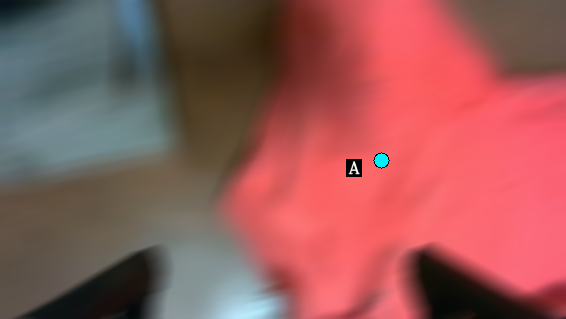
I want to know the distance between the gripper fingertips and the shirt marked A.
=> 6.3 inches
